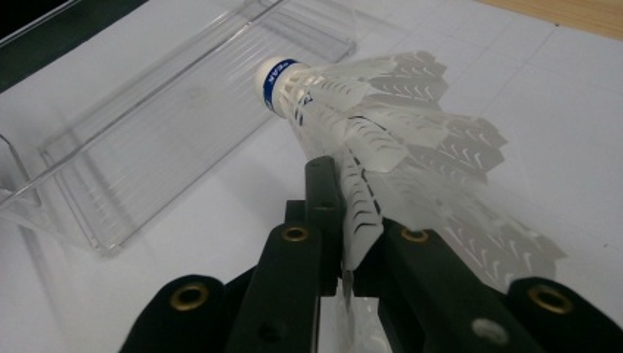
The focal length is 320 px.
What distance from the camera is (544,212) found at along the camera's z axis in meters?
0.17

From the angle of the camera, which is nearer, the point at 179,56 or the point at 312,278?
the point at 312,278

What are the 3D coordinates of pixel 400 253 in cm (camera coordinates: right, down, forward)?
(1.9, 1.6, 6.8)

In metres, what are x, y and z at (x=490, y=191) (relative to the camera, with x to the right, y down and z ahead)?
(0.104, 0.009, 0.185)

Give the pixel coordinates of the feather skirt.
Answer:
(381, 155)

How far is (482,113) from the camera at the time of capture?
214mm

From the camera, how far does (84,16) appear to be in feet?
1.28

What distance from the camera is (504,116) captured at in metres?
0.21

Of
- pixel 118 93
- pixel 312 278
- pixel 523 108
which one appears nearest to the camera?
pixel 312 278

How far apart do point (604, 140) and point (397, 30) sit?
169mm

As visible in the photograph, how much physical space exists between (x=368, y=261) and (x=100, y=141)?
10.83 inches

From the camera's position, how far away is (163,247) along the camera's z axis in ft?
0.68

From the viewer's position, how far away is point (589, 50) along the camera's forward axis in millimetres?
226

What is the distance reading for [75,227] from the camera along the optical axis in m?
0.23

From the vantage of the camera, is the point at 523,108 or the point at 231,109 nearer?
the point at 523,108

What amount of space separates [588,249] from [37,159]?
15.63 inches

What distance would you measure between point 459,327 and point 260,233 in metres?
0.16

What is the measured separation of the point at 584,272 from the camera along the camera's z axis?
156 millimetres
